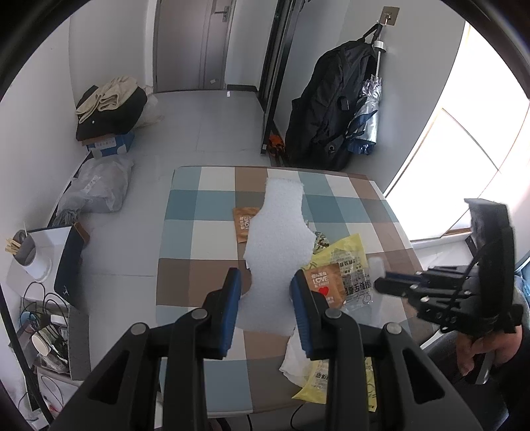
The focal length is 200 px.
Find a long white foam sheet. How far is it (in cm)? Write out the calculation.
Location: (278, 245)
Edges: (245, 250), (308, 262)
Size in pixels = √((308 − 245)² + (262 − 250)²) = 64 px
True size ≈ 3.6 cm
Depth = focal length × true size ÷ size in pixels = 200 × 3.6 ÷ 64 = 11.2 cm
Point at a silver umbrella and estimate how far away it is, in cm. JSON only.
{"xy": [371, 113], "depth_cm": 39.6}
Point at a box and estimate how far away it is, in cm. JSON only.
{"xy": [112, 145], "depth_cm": 92.0}
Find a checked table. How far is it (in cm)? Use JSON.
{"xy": [195, 232], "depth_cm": 27.7}
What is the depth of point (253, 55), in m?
1.687
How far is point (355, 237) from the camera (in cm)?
27.4
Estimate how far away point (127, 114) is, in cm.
77.4
